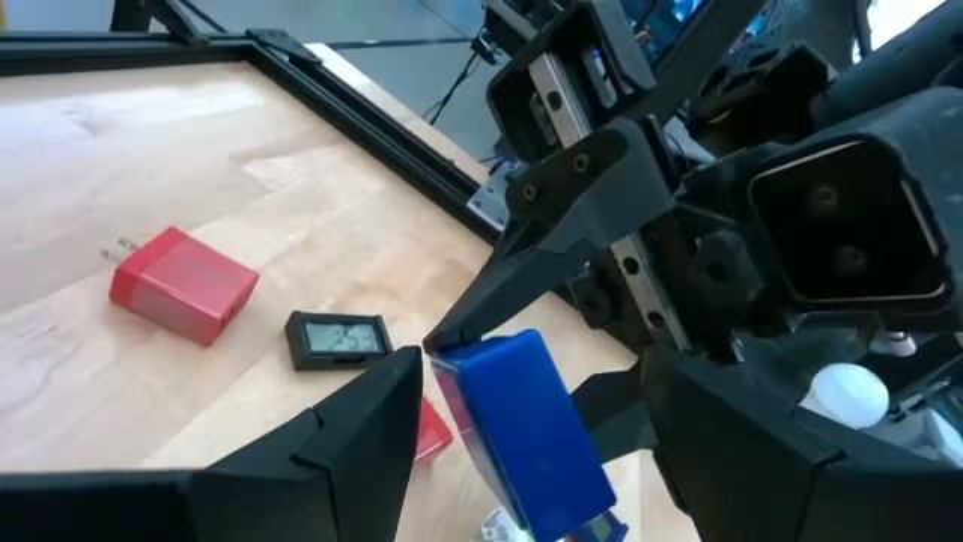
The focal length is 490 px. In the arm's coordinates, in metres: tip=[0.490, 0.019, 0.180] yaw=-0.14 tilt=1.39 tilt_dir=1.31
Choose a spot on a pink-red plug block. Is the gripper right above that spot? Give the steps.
Pink-red plug block: at (182, 285)
Where the gripper would land: below the image
Gap right in the image ≈ -0.104 m
Gap up in the image ≈ 0.129 m
Image right, in the arm's axes = (cos(yaw), sin(yaw)) = (cos(-0.14), sin(-0.14)) = (0.990, -0.140)
Image up, in the arm's axes = (-sin(yaw), cos(yaw)) = (0.140, 0.990)
Move = gap right * image right + gap up * image up = -0.104 * (0.990, -0.140) + 0.129 * (0.140, 0.990) = (-0.085, 0.142) m
New position = tip + move = (0.490, 0.019) + (-0.085, 0.142) = (0.405, 0.161) m
Length of the move = sqrt((-0.085)^2 + 0.142^2) = 0.165 m
Lined up (within 0.02 m)? 0.165 >= 0.02, so no
